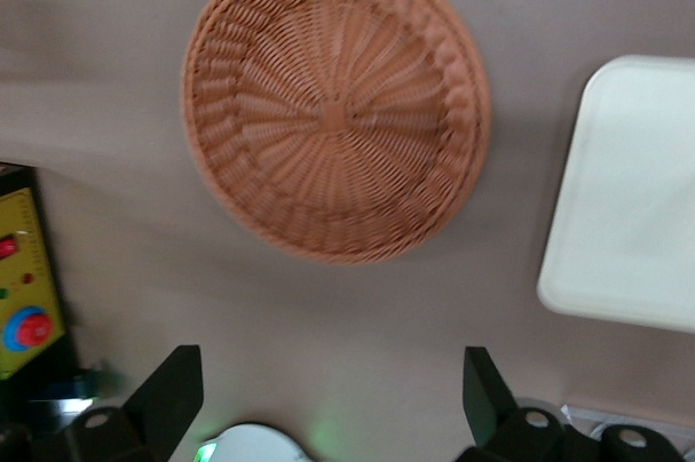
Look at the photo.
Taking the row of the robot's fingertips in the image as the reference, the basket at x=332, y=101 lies above it.
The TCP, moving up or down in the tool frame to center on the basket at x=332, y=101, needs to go 0.112 meters up.
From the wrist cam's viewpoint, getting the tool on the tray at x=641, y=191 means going up.
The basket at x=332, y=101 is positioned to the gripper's left.
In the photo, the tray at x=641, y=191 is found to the right of the gripper.
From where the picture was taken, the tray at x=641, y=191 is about 0.431 meters away.
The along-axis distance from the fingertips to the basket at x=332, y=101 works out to 0.299 meters.
